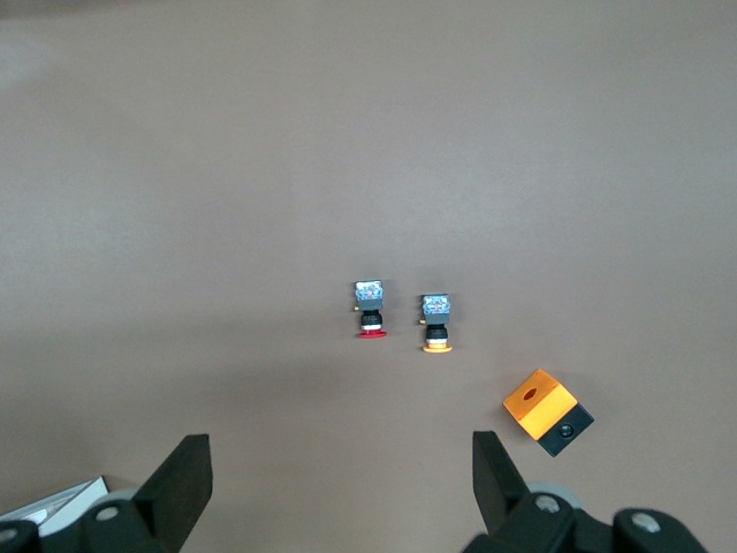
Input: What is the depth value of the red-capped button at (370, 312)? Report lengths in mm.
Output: I'd estimate 593 mm.
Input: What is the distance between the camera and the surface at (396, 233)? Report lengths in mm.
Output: Maybe 609 mm.
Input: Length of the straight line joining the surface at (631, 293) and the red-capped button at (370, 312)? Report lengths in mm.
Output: Straight line: 359 mm.
